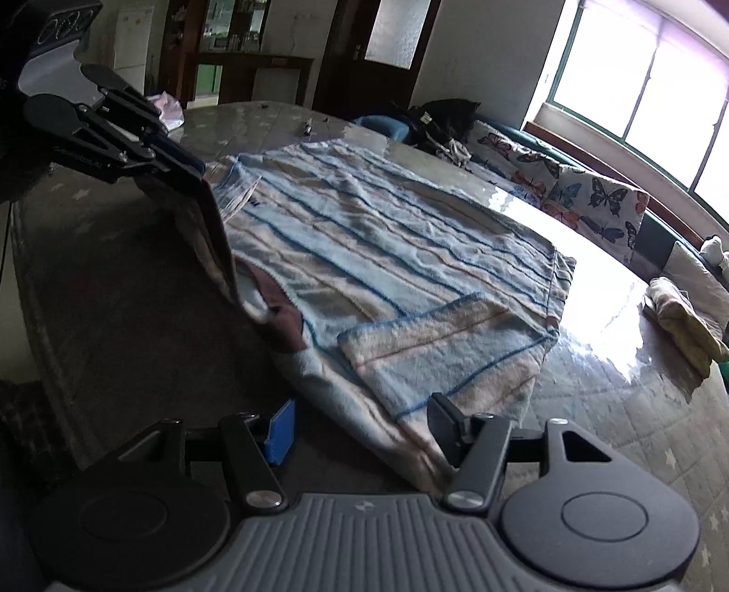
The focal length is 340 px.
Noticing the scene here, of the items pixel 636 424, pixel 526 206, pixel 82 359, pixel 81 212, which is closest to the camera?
pixel 82 359

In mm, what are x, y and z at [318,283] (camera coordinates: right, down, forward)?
(-32, -9, 236)

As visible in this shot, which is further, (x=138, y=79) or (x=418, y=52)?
(x=138, y=79)

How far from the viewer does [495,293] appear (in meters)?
0.286

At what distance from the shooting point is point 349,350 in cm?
19.1

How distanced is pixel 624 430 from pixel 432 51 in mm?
2463

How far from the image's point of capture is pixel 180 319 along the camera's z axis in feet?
0.619

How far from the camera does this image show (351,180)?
0.417 metres

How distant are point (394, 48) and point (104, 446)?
3121 millimetres

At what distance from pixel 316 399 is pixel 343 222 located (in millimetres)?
207

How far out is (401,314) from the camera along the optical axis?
0.756ft

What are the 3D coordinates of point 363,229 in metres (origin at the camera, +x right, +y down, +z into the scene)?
(-0.001, -0.064, 0.324)

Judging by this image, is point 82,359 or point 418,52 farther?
point 418,52

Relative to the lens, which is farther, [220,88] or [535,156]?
[220,88]

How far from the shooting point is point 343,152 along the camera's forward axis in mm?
484

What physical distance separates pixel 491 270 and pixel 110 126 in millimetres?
342

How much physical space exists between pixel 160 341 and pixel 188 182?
11.3 cm

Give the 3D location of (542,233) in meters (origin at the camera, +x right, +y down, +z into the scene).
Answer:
(0.277, -0.100, 0.475)

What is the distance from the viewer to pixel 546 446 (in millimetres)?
70

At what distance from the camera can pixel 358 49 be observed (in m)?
2.405

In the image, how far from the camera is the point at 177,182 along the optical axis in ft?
0.676

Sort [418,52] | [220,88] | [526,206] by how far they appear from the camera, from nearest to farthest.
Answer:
[526,206] < [418,52] < [220,88]

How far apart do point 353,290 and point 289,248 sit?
0.221ft
